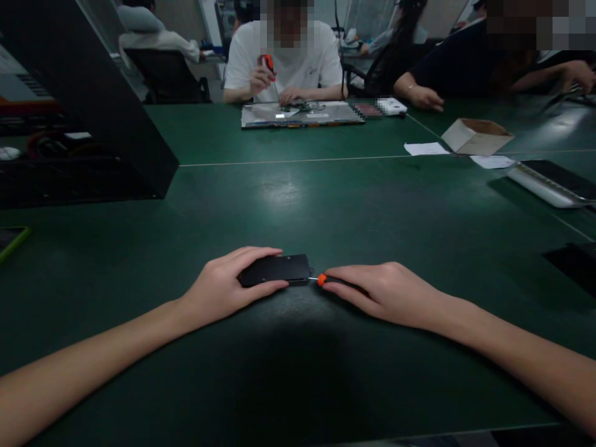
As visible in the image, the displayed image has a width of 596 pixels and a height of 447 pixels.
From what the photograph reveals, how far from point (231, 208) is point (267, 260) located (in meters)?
0.20

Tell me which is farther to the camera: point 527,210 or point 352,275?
point 527,210

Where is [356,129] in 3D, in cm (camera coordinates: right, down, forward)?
(18.8, -41.1, 65.5)

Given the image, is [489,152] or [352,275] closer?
[352,275]

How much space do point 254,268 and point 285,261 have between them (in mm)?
42

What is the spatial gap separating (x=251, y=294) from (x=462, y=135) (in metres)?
0.73

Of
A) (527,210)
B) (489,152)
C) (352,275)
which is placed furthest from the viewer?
(489,152)

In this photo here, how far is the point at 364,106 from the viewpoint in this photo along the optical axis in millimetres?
820

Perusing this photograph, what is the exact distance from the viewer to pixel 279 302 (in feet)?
0.85

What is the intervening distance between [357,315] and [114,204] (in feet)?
1.74

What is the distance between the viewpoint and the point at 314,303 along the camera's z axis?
0.861ft

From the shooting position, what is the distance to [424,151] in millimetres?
575

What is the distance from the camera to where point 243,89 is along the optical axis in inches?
30.20

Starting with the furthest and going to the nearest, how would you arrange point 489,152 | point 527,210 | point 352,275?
1. point 489,152
2. point 527,210
3. point 352,275

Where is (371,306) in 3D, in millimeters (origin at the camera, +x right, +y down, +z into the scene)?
(79, 121, 219)

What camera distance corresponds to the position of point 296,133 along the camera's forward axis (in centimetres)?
61.8

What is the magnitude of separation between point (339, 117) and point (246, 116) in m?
0.34

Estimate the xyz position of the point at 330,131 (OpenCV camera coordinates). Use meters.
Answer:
(0.102, -0.393, 0.635)

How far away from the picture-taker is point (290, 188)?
437 millimetres

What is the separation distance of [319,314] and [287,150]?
0.52 meters

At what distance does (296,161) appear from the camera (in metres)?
0.51

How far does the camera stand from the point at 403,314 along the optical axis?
211mm
